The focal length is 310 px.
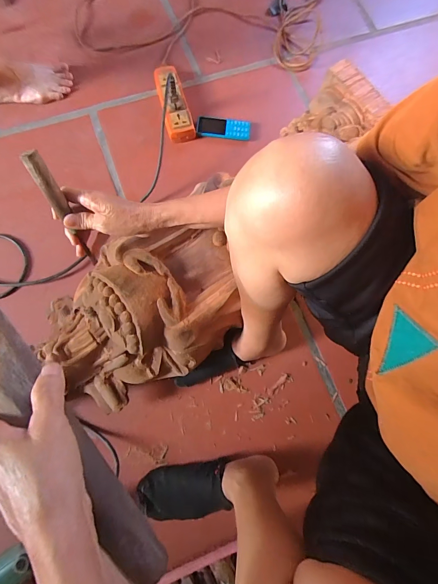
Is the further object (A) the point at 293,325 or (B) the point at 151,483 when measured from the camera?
(A) the point at 293,325

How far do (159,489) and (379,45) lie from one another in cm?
121.8

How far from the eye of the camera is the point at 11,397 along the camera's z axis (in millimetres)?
254

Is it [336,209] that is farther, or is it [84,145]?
[84,145]

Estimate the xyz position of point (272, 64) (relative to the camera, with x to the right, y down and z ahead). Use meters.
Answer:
(0.142, -0.599, 0.824)

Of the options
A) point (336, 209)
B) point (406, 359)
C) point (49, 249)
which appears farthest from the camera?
point (49, 249)

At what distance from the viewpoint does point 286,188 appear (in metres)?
0.230

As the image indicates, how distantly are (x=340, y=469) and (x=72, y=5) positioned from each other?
1.412 m

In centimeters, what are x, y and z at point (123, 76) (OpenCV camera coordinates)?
(-25.4, -56.9, 82.8)

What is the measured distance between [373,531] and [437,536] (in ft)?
0.163

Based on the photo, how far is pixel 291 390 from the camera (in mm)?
621

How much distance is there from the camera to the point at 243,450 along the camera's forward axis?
59.0cm

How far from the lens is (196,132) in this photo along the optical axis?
741 millimetres

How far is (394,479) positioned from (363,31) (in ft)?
3.619

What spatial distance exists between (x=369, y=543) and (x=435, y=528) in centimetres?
6.1

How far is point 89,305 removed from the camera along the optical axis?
500 mm

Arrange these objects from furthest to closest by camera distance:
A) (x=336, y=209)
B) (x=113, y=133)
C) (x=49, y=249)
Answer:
(x=113, y=133) → (x=49, y=249) → (x=336, y=209)

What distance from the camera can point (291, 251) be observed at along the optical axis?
262mm

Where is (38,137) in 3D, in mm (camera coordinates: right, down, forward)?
(-435, -373, 754)

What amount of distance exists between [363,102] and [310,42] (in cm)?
45.6

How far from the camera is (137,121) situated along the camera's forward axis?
77.7 cm

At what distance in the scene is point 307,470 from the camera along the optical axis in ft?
1.951

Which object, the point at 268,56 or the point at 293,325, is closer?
the point at 293,325
